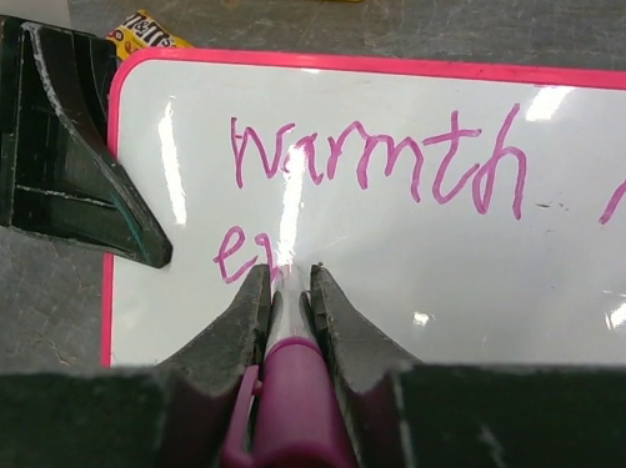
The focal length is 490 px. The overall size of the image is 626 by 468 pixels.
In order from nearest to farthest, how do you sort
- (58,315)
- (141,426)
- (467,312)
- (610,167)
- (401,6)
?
(141,426) < (610,167) < (467,312) < (58,315) < (401,6)

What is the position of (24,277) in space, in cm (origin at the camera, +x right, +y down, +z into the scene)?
(-24.7, 3.7, 40.8)

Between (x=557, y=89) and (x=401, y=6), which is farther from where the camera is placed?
(x=401, y=6)

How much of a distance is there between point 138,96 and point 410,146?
0.132 metres

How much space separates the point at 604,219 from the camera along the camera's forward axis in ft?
0.553

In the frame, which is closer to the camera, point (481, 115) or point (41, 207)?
point (481, 115)

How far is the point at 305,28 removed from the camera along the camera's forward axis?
0.471 metres

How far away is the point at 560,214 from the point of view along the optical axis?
0.568 ft

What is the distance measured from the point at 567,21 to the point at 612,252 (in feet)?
1.057

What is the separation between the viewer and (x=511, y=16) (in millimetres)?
423

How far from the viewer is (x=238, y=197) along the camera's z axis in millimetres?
219

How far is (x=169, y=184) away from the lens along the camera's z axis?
231 mm

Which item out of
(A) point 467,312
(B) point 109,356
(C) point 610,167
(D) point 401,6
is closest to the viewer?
(C) point 610,167

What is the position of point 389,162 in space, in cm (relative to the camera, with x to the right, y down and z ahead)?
(3.0, -2.8, 19.2)

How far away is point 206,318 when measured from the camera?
23.3cm

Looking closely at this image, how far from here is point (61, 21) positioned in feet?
0.810

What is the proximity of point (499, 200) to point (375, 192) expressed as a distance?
0.152ft

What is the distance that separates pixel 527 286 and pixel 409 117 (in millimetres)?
76

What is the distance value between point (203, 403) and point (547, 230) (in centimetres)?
16.3

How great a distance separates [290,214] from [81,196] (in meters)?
0.106

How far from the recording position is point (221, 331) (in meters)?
0.096

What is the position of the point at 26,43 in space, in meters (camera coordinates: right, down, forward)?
(-0.128, -0.086, 0.211)
